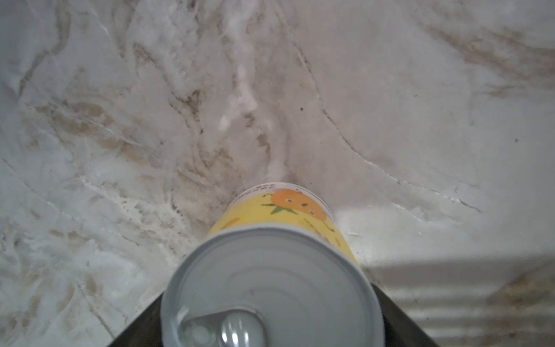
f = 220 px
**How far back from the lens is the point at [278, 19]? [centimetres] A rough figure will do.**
Roughly 11 cm from the viewpoint.

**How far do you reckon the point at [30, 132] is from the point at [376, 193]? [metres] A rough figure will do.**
My estimate is 0.21 m.

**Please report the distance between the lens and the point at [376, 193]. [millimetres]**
Roughly 124 mm from the viewpoint.

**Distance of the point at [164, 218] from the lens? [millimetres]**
Roughly 134 mm.

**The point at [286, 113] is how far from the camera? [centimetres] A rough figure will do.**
The point at [286, 113] sits about 12 cm away.

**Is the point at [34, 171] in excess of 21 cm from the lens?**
No.

